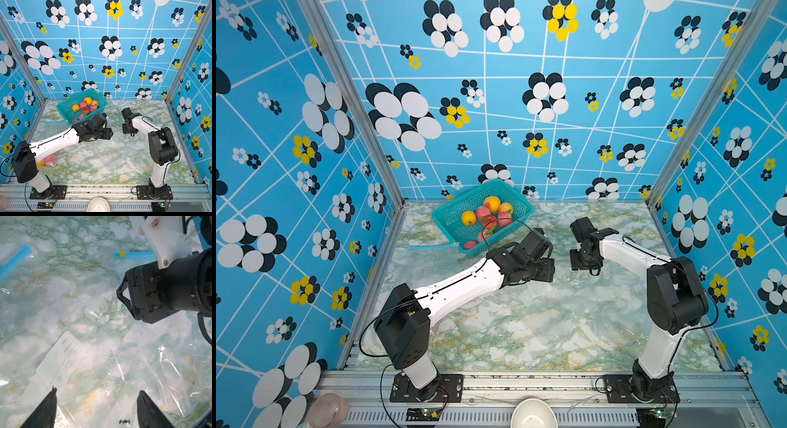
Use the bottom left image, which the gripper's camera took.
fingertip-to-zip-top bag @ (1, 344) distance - 187 millimetres.
